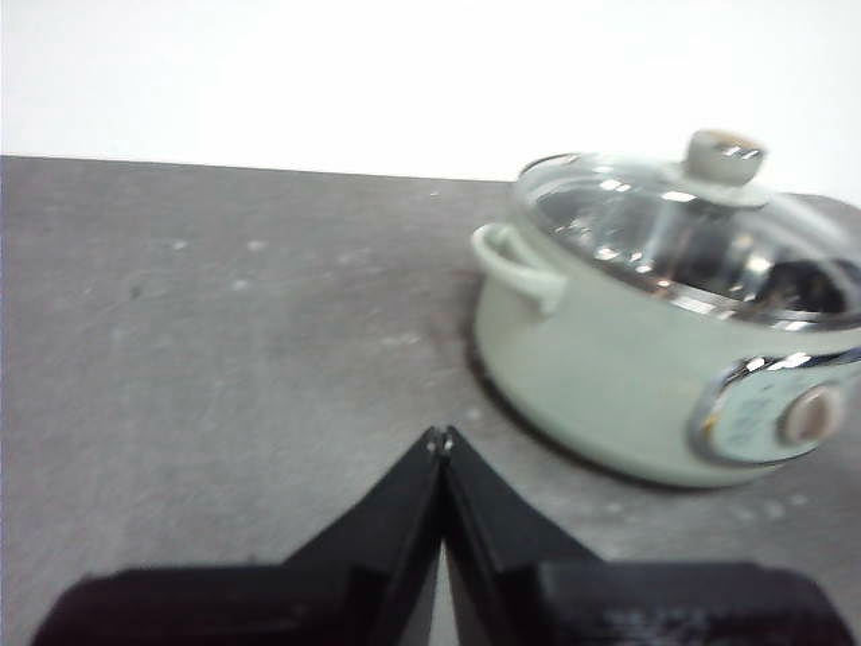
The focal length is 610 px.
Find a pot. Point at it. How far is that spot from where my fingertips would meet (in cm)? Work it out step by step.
Where the fingertips would meet: at (439, 447), depth ≈ 13.3 cm
Pot: at (667, 316), depth ≈ 31.6 cm
Ahead = object depth - fingertip depth = 31.6 - 13.3 = 18.3 cm
Right of the fingertips ≈ 11.8 cm
Down from the fingertips ≈ -3.0 cm
Total distance = √(ahead² + right² + down²) = √(18.3² + 11.8² + (-3.0)²) = 22.0 cm
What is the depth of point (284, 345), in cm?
45.0
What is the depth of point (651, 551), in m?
0.350
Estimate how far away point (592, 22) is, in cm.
75.4
